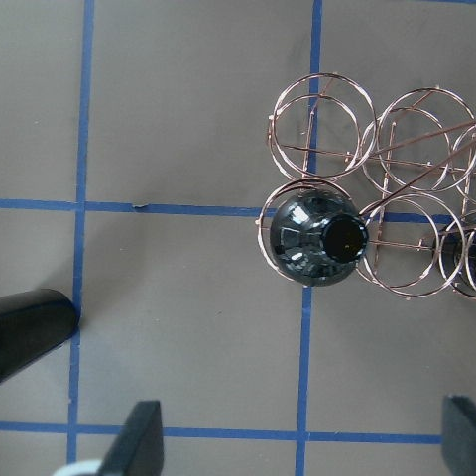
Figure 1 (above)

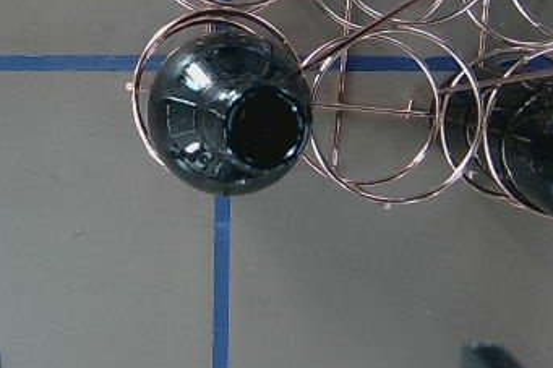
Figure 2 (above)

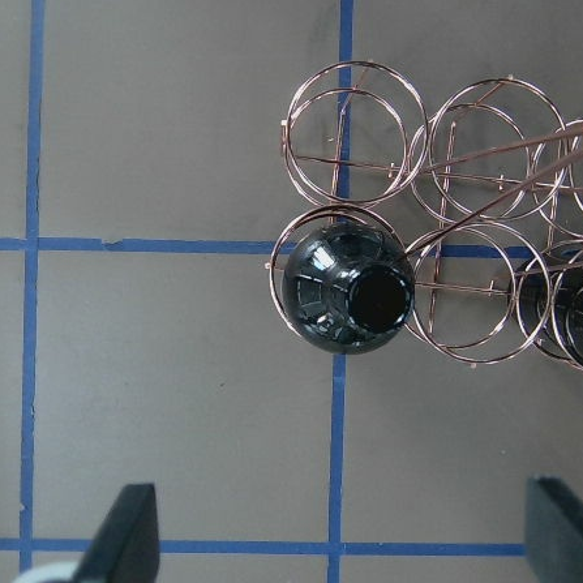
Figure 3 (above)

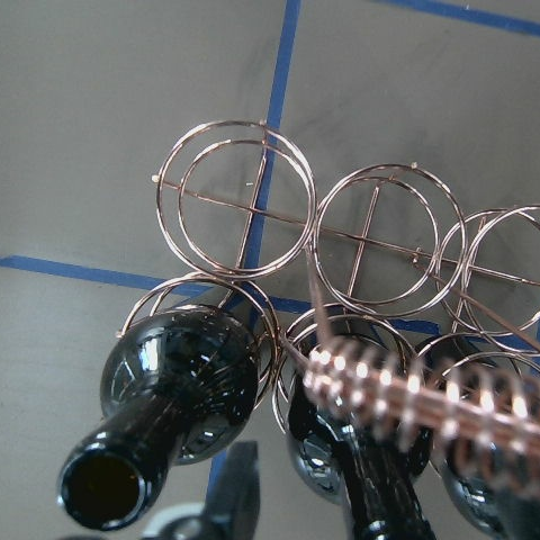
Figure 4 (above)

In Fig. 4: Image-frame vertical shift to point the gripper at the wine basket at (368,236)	Up
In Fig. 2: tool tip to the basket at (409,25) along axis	299 mm
